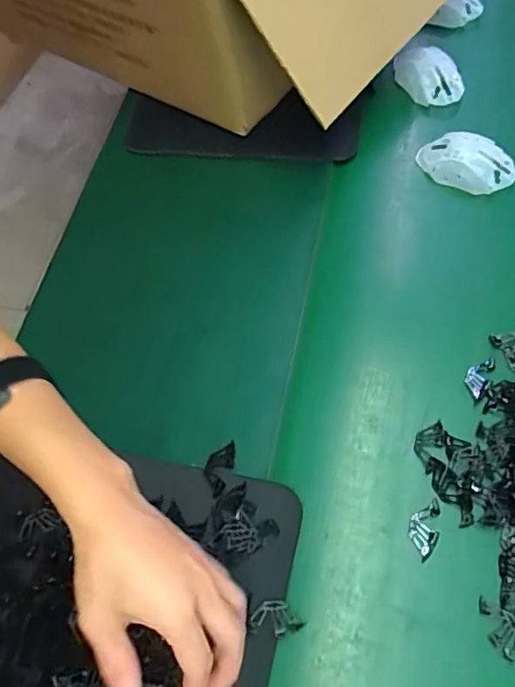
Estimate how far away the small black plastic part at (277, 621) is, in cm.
44.1
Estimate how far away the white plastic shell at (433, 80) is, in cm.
71.6
